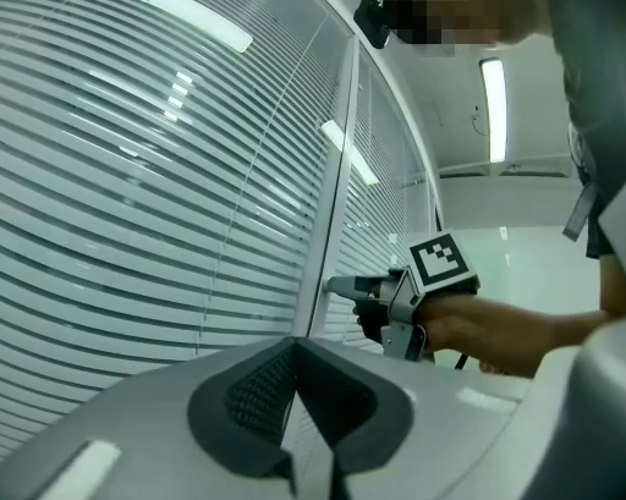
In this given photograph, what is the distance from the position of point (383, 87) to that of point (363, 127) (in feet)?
2.147

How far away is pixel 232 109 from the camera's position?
0.705 ft

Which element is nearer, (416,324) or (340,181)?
(416,324)

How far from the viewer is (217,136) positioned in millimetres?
200

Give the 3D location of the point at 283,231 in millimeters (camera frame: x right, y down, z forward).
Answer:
(-47, -29, 287)

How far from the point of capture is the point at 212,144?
19.6 cm

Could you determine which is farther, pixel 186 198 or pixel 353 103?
pixel 353 103

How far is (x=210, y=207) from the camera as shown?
0.199 meters

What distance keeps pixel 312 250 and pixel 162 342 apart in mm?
259

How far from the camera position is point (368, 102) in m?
0.627

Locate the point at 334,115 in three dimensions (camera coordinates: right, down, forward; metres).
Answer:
(0.060, -0.348, 0.417)

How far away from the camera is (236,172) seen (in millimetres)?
225

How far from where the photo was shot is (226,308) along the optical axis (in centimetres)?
21.1

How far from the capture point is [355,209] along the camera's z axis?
0.462 m

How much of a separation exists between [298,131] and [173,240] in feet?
0.970

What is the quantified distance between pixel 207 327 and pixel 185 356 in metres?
0.043

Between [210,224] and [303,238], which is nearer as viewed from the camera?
[210,224]

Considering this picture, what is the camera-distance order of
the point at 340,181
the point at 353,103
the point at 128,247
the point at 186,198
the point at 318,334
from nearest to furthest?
1. the point at 128,247
2. the point at 186,198
3. the point at 318,334
4. the point at 340,181
5. the point at 353,103

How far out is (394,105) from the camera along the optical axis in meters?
0.944

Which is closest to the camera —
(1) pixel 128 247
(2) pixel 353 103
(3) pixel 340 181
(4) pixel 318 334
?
(1) pixel 128 247

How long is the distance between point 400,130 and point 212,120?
1.185 m

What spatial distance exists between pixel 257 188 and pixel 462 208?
400.9 cm

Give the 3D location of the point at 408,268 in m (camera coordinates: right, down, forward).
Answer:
(0.109, 0.021, 0.199)
